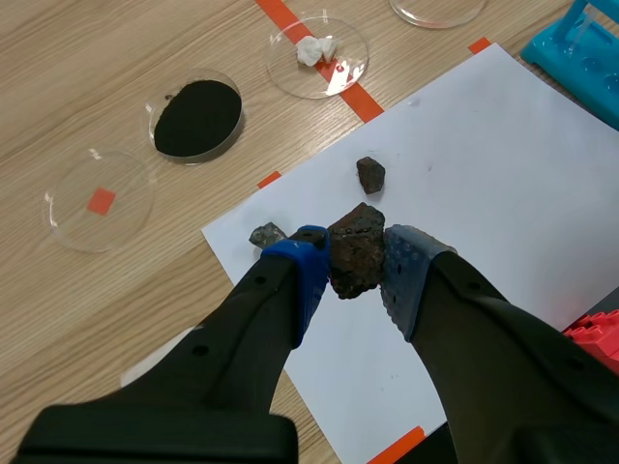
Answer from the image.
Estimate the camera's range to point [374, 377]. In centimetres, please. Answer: 25cm.
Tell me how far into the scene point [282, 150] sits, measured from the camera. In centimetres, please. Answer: 31cm.
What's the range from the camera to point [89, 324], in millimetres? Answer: 282mm.
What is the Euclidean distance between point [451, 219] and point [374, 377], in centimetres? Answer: 13cm.
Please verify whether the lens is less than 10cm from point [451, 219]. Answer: No.
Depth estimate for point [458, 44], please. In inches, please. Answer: 13in.
